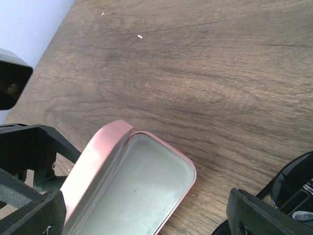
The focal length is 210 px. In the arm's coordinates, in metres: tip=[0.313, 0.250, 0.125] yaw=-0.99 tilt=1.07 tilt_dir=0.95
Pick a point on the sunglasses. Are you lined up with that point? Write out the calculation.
Sunglasses: pixel (294, 183)
Spot straight below the gripper: (218, 222)
Error right in the picture ≈ 0.062 m
Error up in the picture ≈ 0.022 m
Picture right, in the arm's axes = (cos(yaw), sin(yaw)) = (cos(-0.99), sin(-0.99)) = (0.549, -0.836)
Picture up, in the arm's axes = (-sin(yaw), cos(yaw)) = (0.836, 0.549)
Move = error right * picture right + error up * picture up = 0.062 * (0.549, -0.836) + 0.022 * (0.836, 0.549) = (0.052, -0.040) m
Goal = tip + move = (0.313, 0.250) + (0.052, -0.040) = (0.365, 0.210) m
Length of the move = sqrt(0.052^2 + (-0.040)^2) = 0.066 m
Lined up (within 0.02 m)? 0.066 >= 0.02, so no
